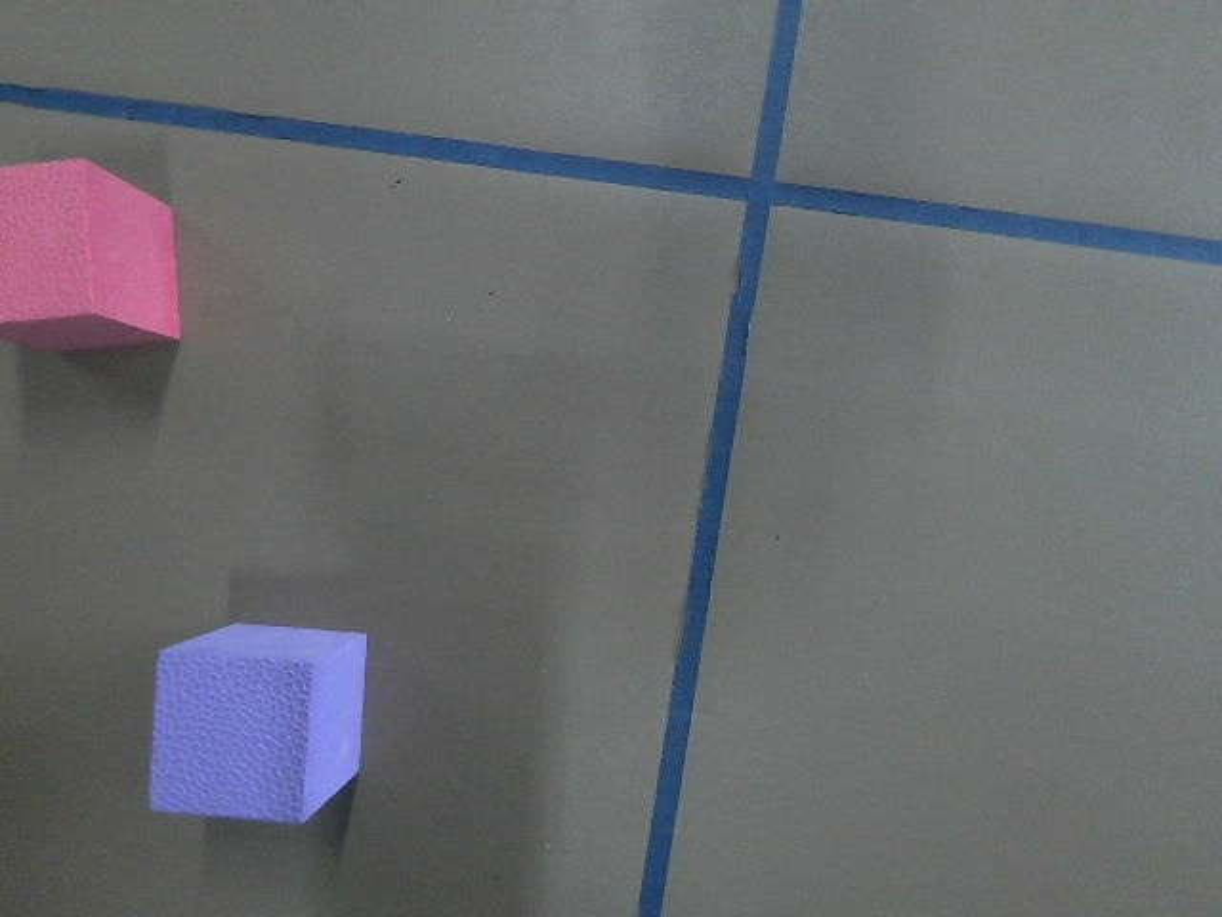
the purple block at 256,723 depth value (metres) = 0.329
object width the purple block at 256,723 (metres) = 0.083
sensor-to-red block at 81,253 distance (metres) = 0.340
